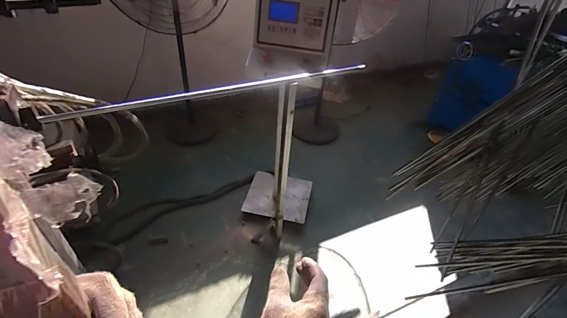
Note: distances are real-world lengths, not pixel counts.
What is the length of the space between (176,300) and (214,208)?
57.2 centimetres

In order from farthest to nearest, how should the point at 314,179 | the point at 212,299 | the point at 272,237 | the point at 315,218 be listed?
the point at 314,179, the point at 315,218, the point at 272,237, the point at 212,299

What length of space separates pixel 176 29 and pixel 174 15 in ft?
0.295

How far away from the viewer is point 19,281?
7.19 inches

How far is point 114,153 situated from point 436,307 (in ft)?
5.969

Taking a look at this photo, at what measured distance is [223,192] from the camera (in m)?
2.088

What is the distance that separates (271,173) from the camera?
2.152 meters

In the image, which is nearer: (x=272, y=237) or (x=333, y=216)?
(x=272, y=237)

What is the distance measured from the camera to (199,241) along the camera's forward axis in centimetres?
181.9

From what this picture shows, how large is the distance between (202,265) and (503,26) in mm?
2484

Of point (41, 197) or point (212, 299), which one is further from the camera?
point (212, 299)

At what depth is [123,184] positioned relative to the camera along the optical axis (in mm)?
1833

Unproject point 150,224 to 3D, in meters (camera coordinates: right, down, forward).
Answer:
(-0.788, 0.389, 1.858)

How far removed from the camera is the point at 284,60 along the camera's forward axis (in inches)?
56.00

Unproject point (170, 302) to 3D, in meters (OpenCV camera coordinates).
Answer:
(-0.560, 0.712, 1.550)

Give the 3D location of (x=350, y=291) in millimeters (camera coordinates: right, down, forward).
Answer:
(346, 684, 1606)

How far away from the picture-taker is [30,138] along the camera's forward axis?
13.7 cm

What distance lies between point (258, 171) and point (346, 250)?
776 mm

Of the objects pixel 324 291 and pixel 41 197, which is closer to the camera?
pixel 41 197

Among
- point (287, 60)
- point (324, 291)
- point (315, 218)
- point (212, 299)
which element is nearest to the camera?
point (324, 291)

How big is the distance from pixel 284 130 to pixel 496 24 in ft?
6.095

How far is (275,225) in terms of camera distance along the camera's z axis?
1.752 meters

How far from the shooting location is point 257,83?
114.2cm
